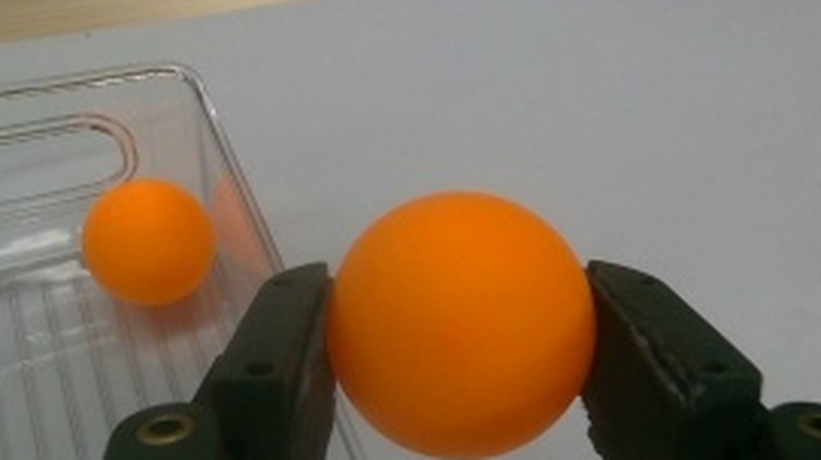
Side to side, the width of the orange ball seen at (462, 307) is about 3.5 centimeters.
